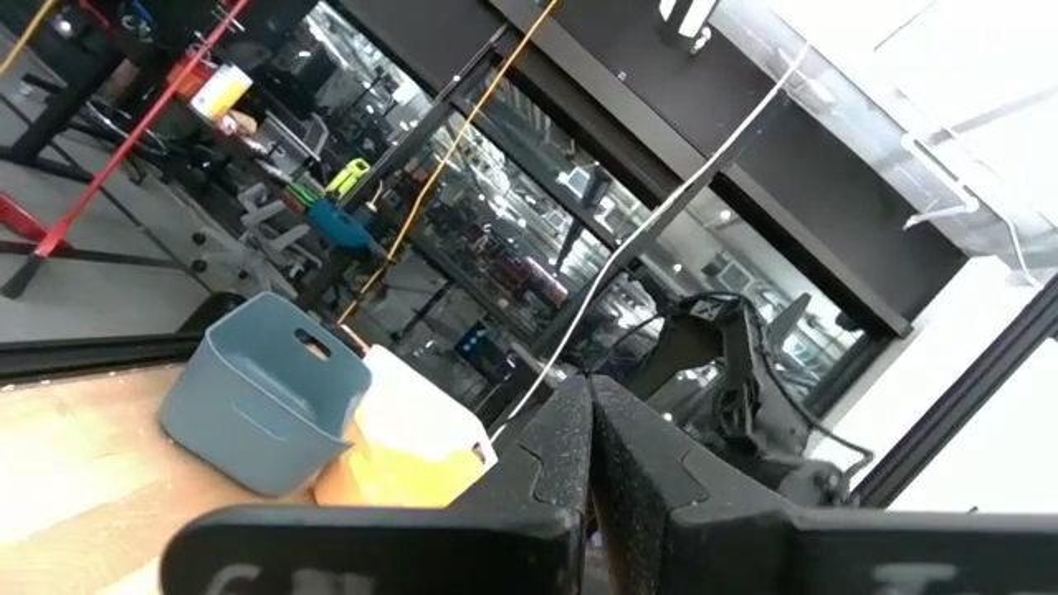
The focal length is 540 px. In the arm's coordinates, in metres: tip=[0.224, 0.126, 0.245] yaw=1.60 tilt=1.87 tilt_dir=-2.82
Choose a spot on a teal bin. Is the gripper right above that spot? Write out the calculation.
Teal bin: at (240, 422)
Spot straight below the gripper: below the image
Error right in the image ≈ -0.137 m
Error up in the image ≈ 0.296 m
Image right, in the arm's axes = (cos(yaw), sin(yaw)) = (cos(1.60), sin(1.60)) = (-0.029, 1.000)
Image up, in the arm's axes = (-sin(yaw), cos(yaw)) = (-1.000, -0.029)
Move = error right × image right + error up × image up = -0.137 × (-0.029, 1.000) + 0.296 × (-1.000, -0.029) = (-0.292, -0.146) m
Target = tip + move = (0.224, 0.126) + (-0.292, -0.146) = (-0.068, -0.020) m
Length of the move = √((-0.292)² + (-0.146)²) = 0.326 m
Lined up (within 0.02 m)? 0.326 ≥ 0.02, so no
